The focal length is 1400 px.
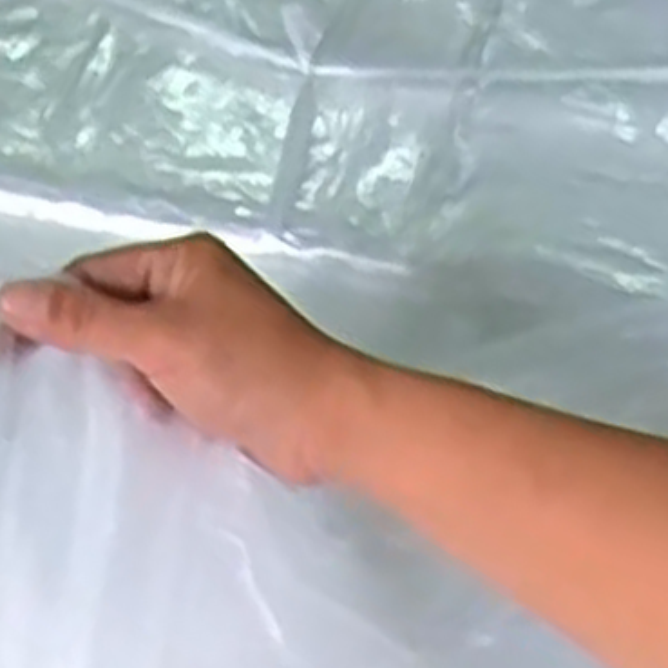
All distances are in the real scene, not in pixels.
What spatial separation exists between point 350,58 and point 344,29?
0.99 inches

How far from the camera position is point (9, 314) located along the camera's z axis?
0.45 m

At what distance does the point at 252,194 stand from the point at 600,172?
0.17 meters

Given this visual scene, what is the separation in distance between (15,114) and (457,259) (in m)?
0.23

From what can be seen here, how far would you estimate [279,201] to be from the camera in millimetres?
649

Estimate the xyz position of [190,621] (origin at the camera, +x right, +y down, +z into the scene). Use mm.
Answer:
(-45, 91, 436)

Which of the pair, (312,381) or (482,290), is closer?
(312,381)

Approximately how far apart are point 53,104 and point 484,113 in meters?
0.21

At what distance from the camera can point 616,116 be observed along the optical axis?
69.9 centimetres

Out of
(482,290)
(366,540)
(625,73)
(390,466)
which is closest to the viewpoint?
(390,466)

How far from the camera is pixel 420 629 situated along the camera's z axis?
0.51m

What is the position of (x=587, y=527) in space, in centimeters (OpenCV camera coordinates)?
(7.0, 5.3, 37.9)

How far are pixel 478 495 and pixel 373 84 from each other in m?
0.35

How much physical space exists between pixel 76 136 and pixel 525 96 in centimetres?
22.1

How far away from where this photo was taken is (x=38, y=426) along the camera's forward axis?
442 mm

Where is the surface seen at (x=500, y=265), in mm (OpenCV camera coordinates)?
(75, -31, 633)

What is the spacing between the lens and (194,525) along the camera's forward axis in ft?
1.47

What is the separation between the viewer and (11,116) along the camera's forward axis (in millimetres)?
696

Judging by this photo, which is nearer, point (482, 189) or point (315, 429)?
point (315, 429)

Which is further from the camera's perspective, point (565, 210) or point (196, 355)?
point (565, 210)

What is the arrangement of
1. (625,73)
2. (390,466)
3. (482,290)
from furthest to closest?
(625,73)
(482,290)
(390,466)

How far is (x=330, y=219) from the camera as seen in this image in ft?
2.12

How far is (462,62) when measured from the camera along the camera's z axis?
0.71 meters
